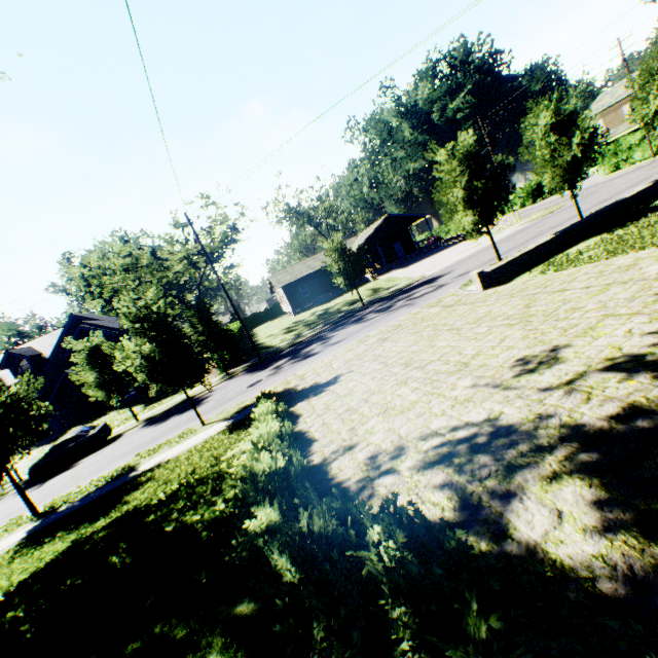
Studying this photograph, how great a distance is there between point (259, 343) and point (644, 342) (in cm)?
3073

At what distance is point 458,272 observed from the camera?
22.5 meters

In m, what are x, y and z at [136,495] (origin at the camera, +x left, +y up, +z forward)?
(5.57, -4.80, 9.51)

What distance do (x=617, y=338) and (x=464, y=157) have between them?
1440 centimetres

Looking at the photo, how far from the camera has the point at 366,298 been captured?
32062 millimetres

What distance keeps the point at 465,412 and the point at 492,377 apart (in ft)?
3.63

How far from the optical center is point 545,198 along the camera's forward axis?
163ft

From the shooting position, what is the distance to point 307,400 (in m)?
10.7

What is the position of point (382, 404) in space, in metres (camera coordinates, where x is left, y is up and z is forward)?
(-1.14, -1.59, 6.92)

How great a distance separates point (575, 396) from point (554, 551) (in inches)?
85.0

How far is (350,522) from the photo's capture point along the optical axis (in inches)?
108

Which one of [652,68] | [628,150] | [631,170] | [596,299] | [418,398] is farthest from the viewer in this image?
[628,150]

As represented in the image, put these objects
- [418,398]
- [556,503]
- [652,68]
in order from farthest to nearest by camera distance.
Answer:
1. [652,68]
2. [418,398]
3. [556,503]

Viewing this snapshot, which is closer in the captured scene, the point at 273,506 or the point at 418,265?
the point at 273,506

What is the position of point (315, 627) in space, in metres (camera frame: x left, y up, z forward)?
(0.10, -2.22, 2.45)

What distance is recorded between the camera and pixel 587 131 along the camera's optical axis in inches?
657

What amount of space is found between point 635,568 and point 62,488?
20.9 m

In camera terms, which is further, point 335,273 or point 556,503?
point 335,273

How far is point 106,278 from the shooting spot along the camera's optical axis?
1102 inches

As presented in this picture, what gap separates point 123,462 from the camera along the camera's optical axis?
14.7 meters

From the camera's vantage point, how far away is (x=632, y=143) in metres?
35.3

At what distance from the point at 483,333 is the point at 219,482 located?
273 inches

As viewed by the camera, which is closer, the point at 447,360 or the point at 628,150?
the point at 447,360
